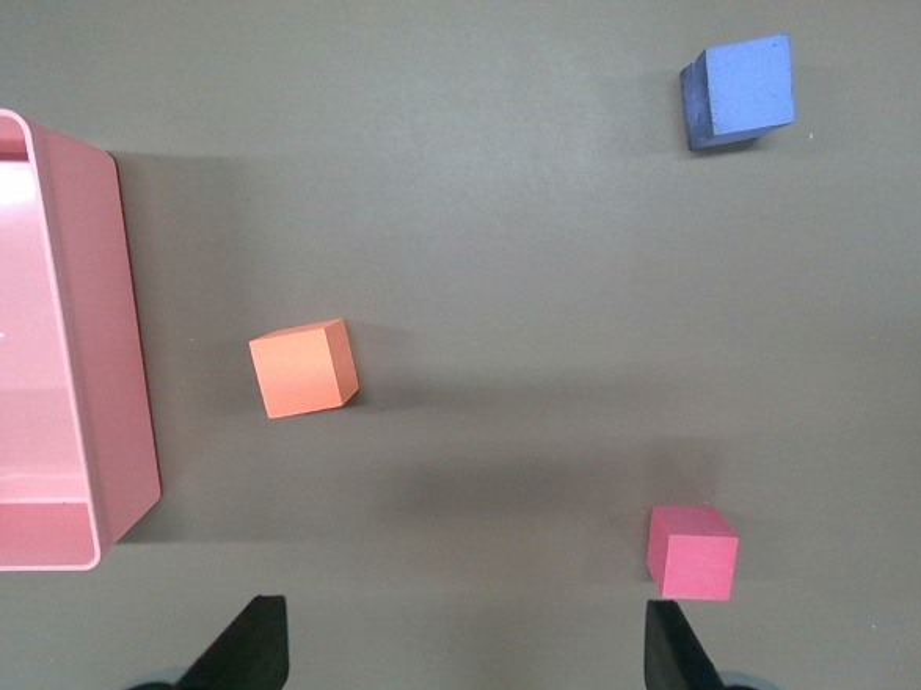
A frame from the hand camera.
Could you tell me the side and height adjustment to line the gripper up with the block at (738, 85)?
right: 0.171 meters, up: 0.247 meters

depth from camera for the block at (738, 85)
0.422 meters

